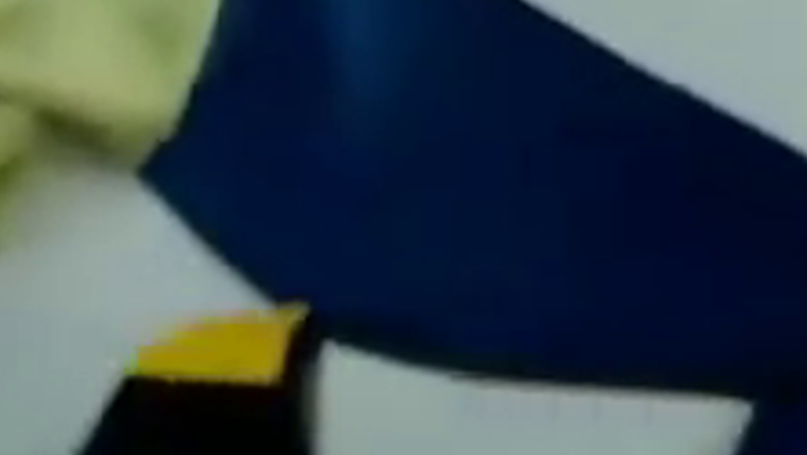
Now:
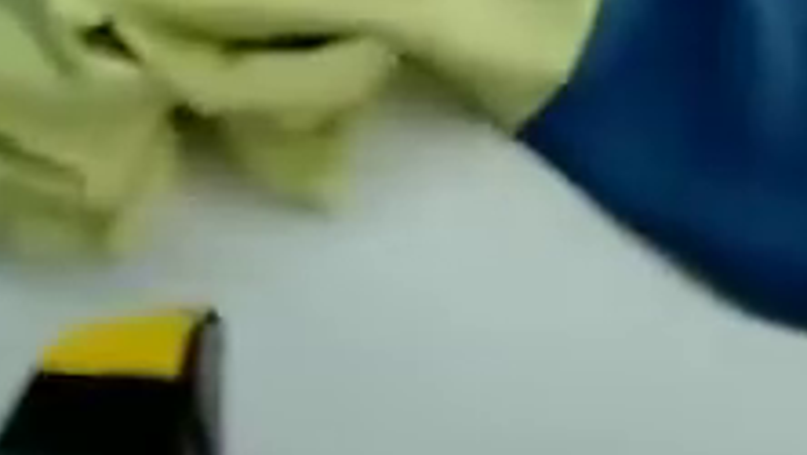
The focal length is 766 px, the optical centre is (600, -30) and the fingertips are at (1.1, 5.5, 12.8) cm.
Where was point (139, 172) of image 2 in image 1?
out of view
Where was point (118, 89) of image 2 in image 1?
out of view
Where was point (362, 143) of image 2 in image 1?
[25, 189]
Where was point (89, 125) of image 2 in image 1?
out of view
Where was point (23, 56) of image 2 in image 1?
out of view
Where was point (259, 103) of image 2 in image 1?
out of view
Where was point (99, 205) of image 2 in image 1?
out of view
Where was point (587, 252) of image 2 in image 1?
[189, 282]
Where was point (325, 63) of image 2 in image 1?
out of view
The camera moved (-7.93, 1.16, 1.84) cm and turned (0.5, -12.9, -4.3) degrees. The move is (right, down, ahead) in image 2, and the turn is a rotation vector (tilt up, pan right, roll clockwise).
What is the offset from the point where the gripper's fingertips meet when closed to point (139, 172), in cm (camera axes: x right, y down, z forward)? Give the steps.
Match in image 1: out of view, so can't triangulate
Estimated depth: about 20.0 cm
Right of the camera: about -14.2 cm
Down from the camera: about 6.3 cm
Offset = (right, down, depth) - fingertips = (-14.2, 6.3, 20.0) - (1.1, 5.5, 12.8) = (-15.3, 0.8, 7.2) cm
If I closed now, would that point be between the fingertips? no
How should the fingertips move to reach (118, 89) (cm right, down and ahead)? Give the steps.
Match in image 1: out of view, so can't triangulate
Estimated depth: about 18.2 cm
Right of the camera: about -13.5 cm
Down from the camera: about 3.3 cm
Offset = (right, down, depth) - fingertips = (-13.5, 3.3, 18.2) - (1.1, 5.5, 12.8) = (-14.6, -2.2, 5.4) cm
If I closed now, would that point be between the fingertips? no
